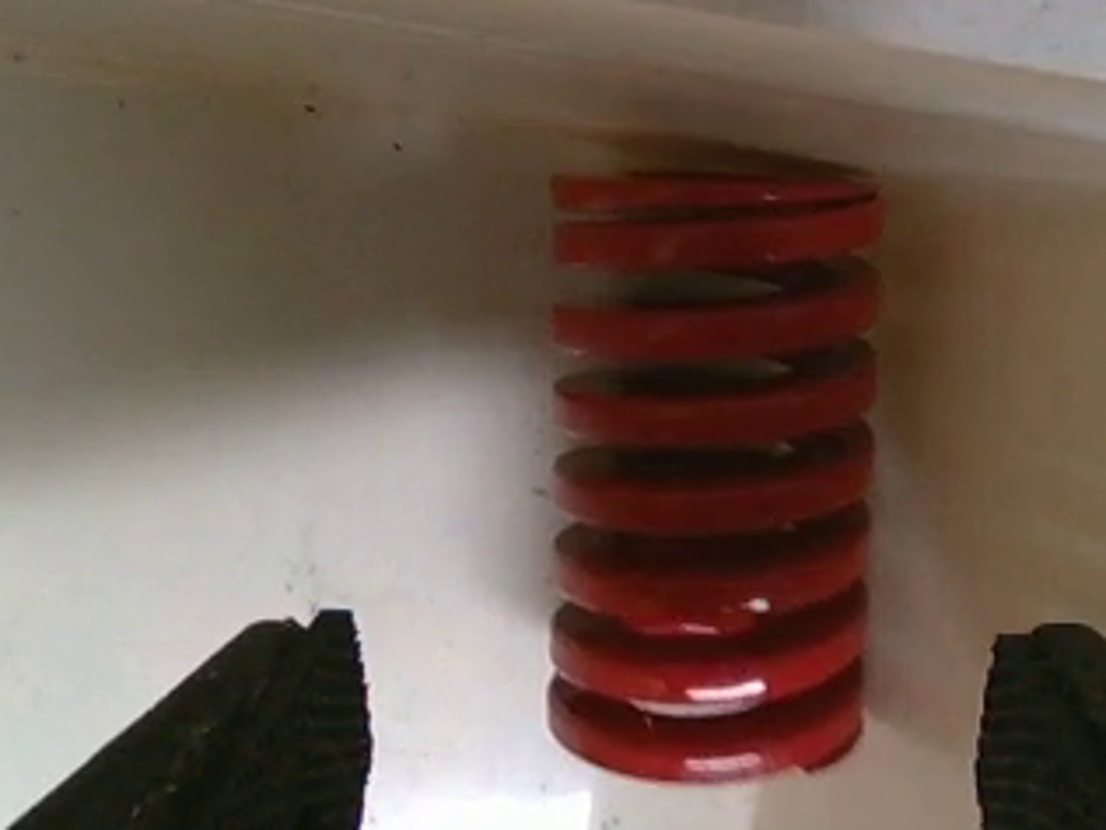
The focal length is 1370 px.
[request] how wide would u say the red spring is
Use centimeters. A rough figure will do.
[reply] I'd estimate 3 cm.
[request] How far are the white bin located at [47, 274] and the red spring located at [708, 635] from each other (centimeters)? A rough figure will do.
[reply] My estimate is 7 cm.
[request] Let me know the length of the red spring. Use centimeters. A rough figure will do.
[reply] I'd say 5 cm.
